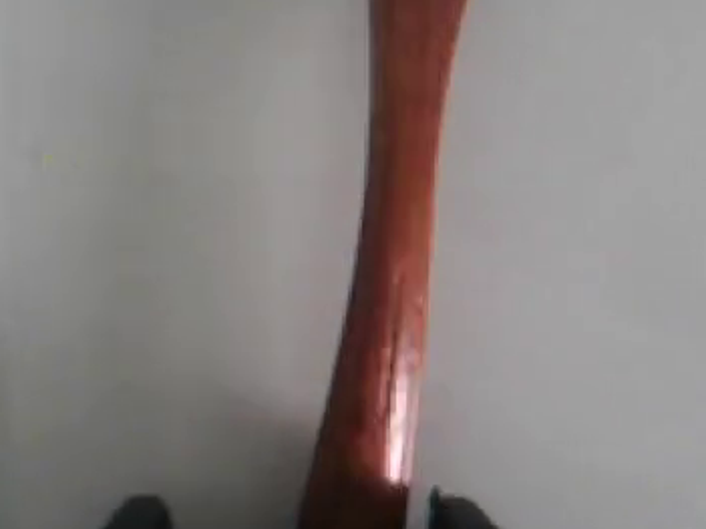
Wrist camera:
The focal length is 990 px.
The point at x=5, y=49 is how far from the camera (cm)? around 12 cm
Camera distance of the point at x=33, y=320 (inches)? around 5 in
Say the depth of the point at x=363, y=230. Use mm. around 111 mm
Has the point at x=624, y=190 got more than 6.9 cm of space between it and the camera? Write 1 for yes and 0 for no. 1
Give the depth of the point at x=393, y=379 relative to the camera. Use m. around 0.11 m
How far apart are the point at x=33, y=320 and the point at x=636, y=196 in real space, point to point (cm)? around 8 cm
